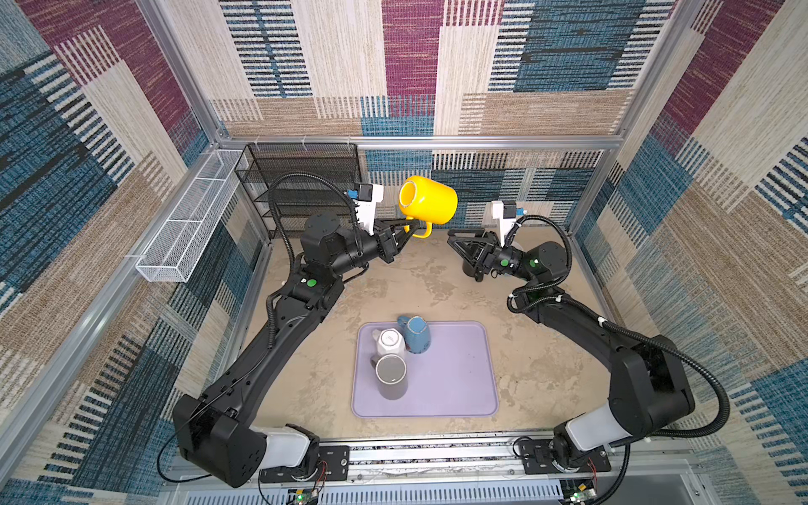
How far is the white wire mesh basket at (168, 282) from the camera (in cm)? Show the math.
Physical size ≈ 7.5 cm
Edge pixels: (150, 281), (187, 282)
Size in the image = √((187 - 150)² + (282 - 281)²) = 37 px
Focal length ≈ 320 px
Depth = focal length · physical size / size in the image = 320 · 7.5 / 37 = 64.9 cm
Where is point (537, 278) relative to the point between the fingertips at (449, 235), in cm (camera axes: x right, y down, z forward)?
16.8, 8.9, -4.7
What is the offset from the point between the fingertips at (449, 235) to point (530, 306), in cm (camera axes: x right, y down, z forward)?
15.6, 14.6, -4.4
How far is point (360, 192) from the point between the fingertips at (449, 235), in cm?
21.9
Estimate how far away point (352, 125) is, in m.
0.938
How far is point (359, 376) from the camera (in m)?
0.880
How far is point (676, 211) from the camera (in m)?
0.783
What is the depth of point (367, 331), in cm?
95.5
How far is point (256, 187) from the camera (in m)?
1.107
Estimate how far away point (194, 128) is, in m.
0.877
